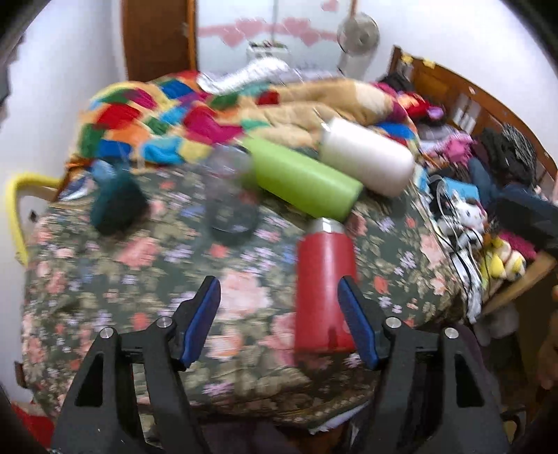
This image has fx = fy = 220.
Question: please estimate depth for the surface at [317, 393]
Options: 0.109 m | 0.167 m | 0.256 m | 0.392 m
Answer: 0.256 m

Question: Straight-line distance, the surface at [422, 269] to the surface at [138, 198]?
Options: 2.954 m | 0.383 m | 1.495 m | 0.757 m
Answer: 0.383 m

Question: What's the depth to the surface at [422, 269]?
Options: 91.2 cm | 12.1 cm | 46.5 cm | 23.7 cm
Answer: 23.7 cm

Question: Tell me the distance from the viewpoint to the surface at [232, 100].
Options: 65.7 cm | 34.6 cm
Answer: 65.7 cm

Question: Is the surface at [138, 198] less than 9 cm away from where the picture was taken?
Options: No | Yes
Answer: No

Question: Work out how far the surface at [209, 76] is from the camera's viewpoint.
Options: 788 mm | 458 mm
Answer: 788 mm

